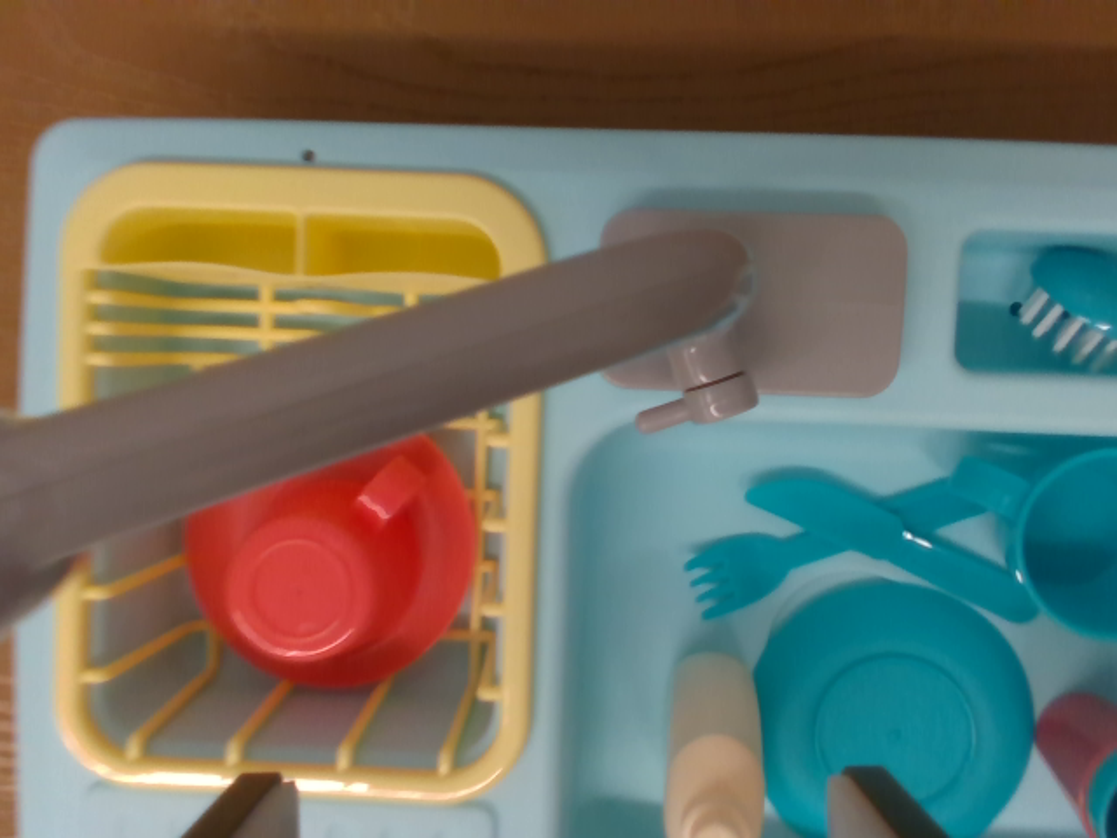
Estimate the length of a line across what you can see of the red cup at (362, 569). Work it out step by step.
Real span: about 9.2 cm
Opposite edges: (210, 620), (473, 532)
Apparent span = sqrt((473 - 210)^2 + (620 - 532)^2) = 277 px
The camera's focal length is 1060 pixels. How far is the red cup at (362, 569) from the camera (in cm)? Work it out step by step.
Distance = focal length * real span / apparent span = 1060 * 9.2 / 277 = 35.2 cm
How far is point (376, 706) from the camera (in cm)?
35.1
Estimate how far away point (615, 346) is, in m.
0.155
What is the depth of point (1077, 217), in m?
0.302
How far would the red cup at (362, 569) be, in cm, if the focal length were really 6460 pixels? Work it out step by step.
Distance = focal length * real span / apparent span = 6460 * 9.2 / 277 = 214.6 cm
